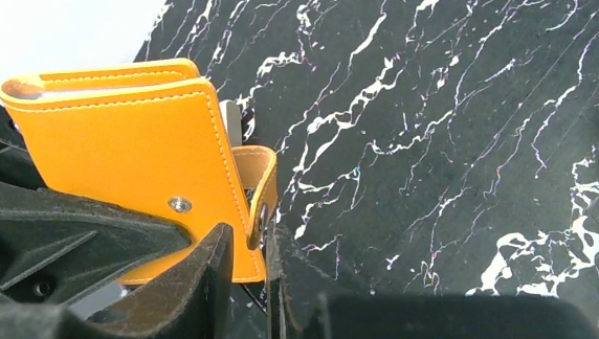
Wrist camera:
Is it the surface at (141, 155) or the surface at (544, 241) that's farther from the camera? I'd go with the surface at (544, 241).
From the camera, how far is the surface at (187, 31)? The camera is 62.5 centimeters from the surface at (187, 31).
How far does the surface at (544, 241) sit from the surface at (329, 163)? About 19.9 centimeters.
